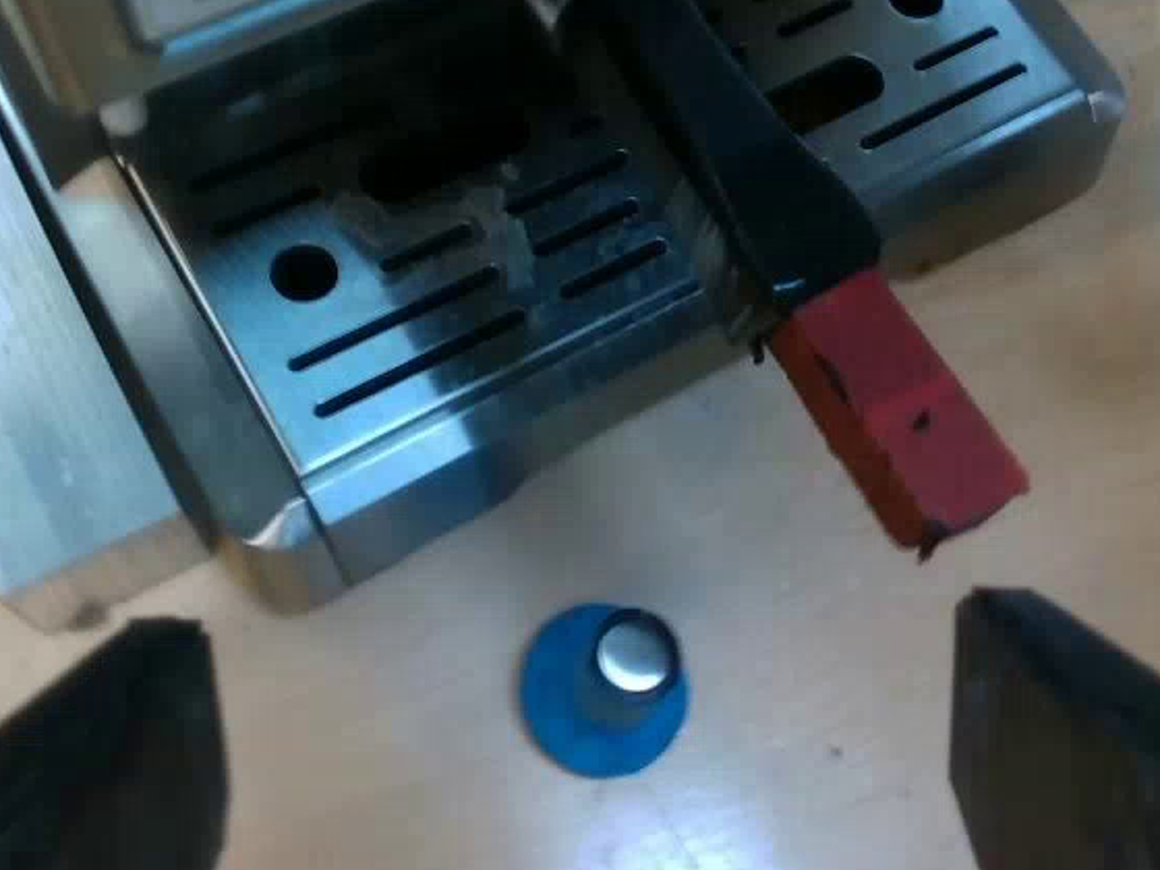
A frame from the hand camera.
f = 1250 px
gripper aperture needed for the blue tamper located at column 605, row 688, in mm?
51mm
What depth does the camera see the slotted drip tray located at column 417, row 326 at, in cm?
35.8cm
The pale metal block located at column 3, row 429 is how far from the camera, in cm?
34.1cm
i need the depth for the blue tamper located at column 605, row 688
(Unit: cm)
31.6cm
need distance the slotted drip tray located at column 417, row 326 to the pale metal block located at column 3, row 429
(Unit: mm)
115mm
